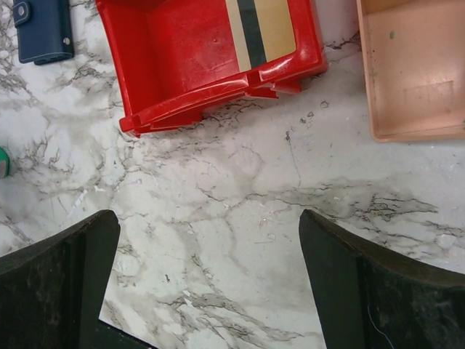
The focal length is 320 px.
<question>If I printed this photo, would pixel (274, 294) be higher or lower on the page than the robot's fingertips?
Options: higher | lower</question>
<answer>lower</answer>
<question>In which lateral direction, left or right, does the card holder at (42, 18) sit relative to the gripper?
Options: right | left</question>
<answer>left</answer>
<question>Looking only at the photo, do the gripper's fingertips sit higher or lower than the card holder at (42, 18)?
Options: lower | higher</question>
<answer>lower</answer>
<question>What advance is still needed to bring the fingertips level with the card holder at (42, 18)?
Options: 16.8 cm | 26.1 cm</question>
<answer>26.1 cm</answer>
